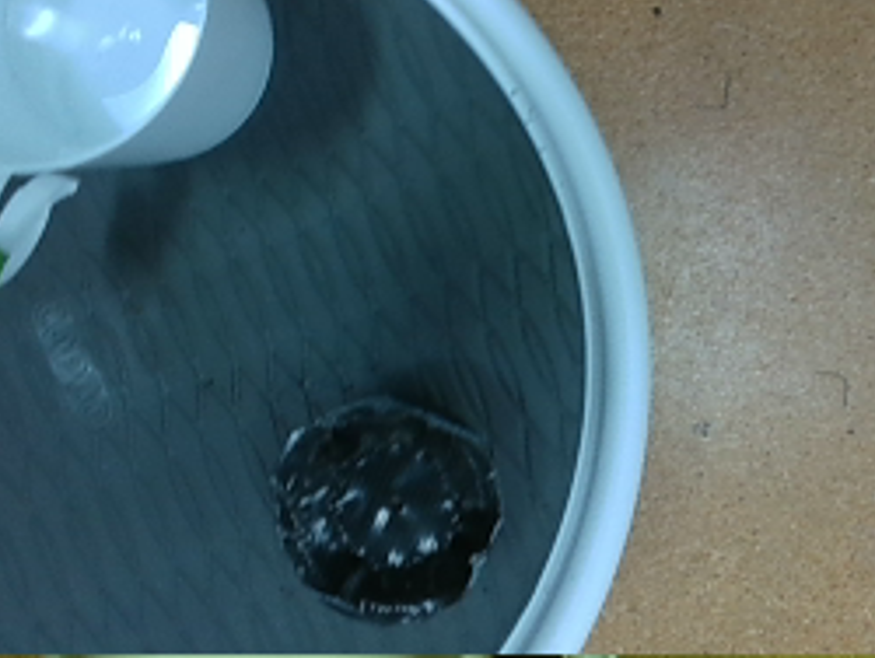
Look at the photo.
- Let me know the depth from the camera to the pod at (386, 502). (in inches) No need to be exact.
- 10in.
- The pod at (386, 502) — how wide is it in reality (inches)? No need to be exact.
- 2in.
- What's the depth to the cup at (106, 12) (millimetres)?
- 276mm.
